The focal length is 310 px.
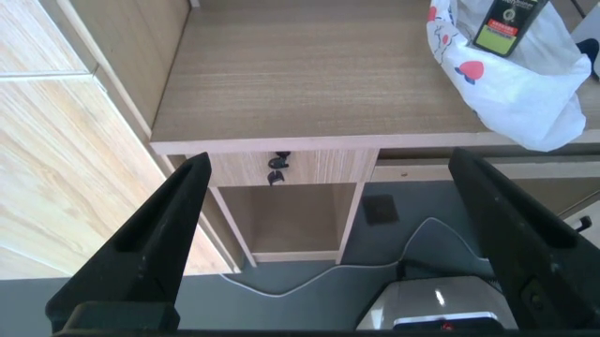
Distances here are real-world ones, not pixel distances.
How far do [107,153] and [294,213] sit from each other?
644 mm

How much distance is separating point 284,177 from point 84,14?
32.4cm

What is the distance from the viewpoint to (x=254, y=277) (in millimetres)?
1002

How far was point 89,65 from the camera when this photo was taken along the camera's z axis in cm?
30.9

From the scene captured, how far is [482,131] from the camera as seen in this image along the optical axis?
417mm

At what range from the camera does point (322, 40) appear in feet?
1.716

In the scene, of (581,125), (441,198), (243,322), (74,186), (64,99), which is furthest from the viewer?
(441,198)

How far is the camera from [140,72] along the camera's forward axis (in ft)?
1.289

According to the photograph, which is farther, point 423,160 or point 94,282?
point 423,160

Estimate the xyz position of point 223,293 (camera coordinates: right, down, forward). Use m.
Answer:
(-0.243, 0.369, 0.976)

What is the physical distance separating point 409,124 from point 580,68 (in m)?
0.243

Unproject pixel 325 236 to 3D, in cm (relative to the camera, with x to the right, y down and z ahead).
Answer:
(7.8, 18.6, 96.4)

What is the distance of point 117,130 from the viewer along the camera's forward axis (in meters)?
0.385

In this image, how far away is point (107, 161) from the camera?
0.439 m

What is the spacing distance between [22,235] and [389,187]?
3.548 ft

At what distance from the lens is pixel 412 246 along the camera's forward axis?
105.4 centimetres

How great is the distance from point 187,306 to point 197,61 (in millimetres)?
771

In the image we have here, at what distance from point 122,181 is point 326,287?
0.707 metres

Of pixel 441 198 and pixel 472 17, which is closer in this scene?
pixel 472 17

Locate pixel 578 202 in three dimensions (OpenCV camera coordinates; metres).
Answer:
(0.609, 0.056, 0.678)

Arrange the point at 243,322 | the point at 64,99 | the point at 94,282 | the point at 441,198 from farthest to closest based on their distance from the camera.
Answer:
the point at 441,198, the point at 243,322, the point at 64,99, the point at 94,282

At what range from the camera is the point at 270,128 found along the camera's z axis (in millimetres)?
416

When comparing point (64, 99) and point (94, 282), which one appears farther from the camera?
point (64, 99)
